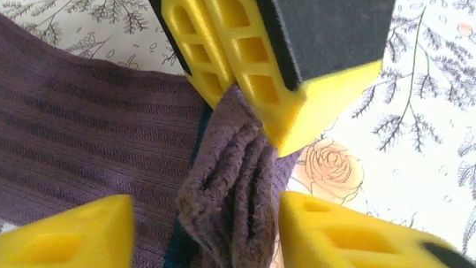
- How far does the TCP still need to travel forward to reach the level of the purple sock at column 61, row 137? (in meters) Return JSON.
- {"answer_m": 0.050}
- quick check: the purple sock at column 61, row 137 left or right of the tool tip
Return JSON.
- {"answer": "left"}
